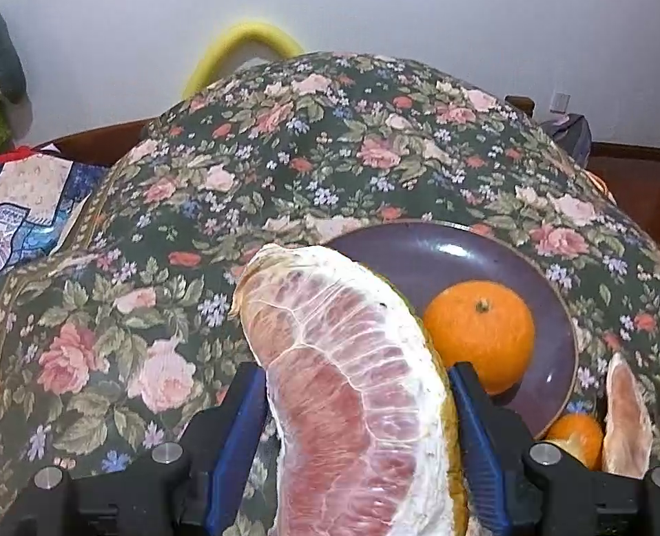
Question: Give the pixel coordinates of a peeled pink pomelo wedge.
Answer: x=358, y=427

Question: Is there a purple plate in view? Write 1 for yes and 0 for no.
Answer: 1

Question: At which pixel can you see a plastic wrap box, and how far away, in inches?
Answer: The camera can't see the plastic wrap box from here.

